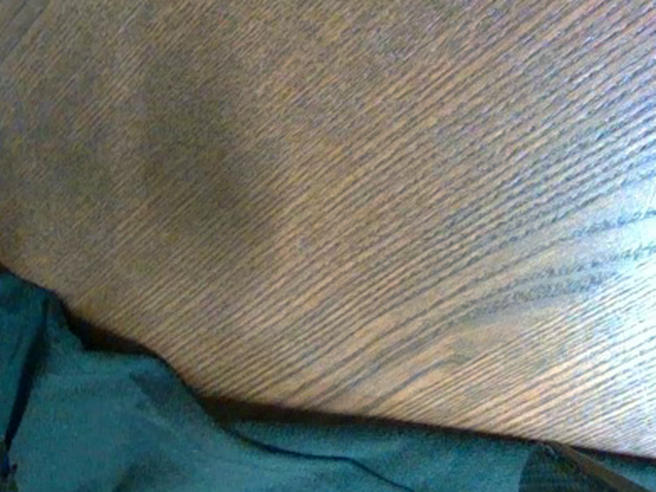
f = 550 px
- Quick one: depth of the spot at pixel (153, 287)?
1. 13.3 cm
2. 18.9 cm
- 2
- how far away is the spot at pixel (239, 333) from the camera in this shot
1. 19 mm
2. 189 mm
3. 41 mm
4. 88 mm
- 2
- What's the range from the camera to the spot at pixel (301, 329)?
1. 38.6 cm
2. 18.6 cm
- 2
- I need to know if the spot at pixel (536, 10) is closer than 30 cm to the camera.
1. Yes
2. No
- 1
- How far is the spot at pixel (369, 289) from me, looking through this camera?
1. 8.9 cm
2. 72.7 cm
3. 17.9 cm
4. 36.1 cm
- 3
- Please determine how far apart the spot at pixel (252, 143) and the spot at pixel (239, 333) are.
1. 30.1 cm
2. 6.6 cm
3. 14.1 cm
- 2
